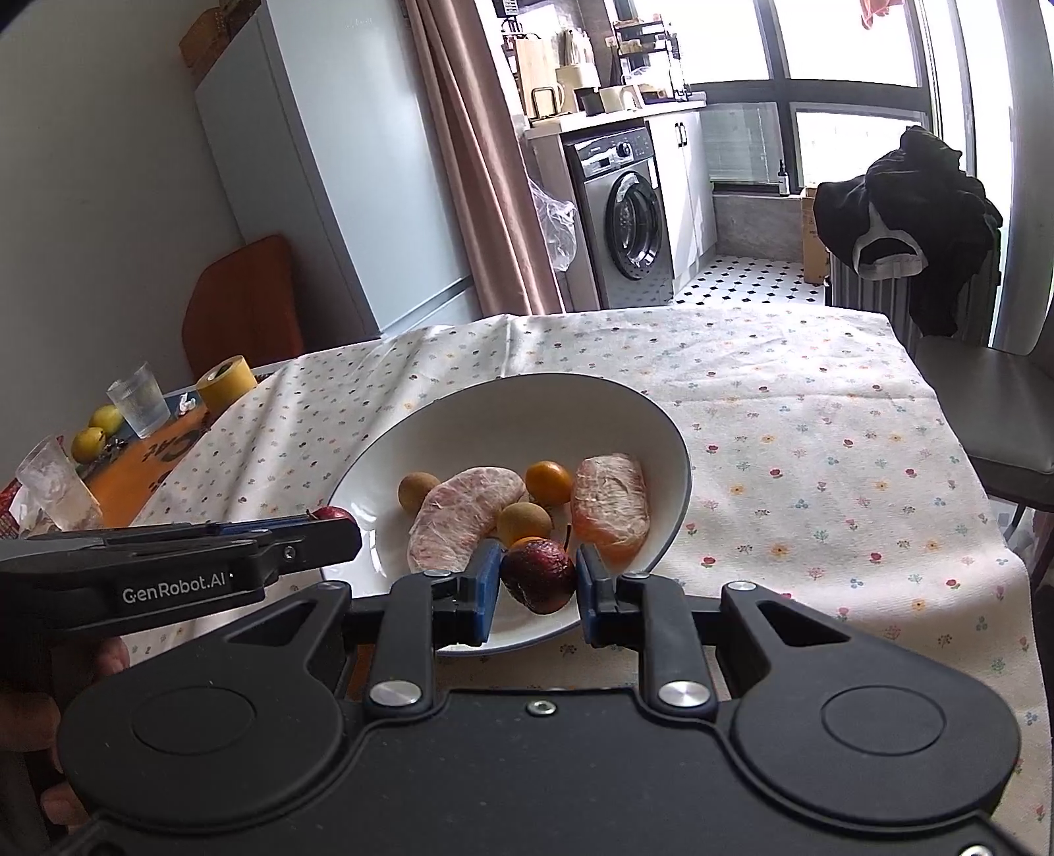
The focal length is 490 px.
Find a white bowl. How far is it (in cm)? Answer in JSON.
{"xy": [518, 420], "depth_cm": 33.2}
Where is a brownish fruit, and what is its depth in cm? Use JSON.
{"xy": [535, 571], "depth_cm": 12.1}
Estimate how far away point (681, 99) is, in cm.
204.6
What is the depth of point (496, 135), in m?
1.118
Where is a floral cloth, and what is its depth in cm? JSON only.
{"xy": [836, 488], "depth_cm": 24.0}
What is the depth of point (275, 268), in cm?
101.5
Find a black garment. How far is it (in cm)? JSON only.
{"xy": [920, 191], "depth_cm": 68.5}
